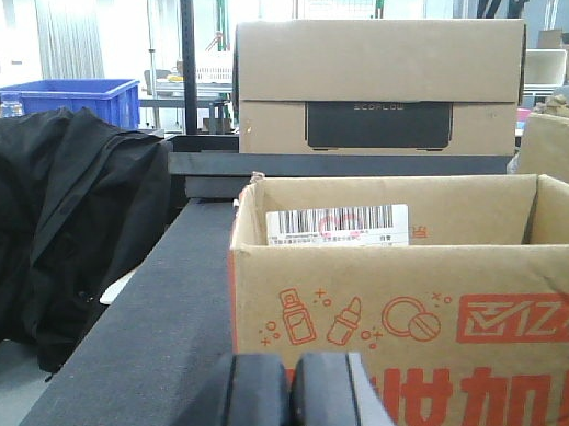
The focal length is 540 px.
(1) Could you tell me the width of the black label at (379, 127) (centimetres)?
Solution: 7.4 cm
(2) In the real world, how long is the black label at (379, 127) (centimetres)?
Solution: 24.5 cm
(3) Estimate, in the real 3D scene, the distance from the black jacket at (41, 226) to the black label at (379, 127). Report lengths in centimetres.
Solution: 64.8 cm
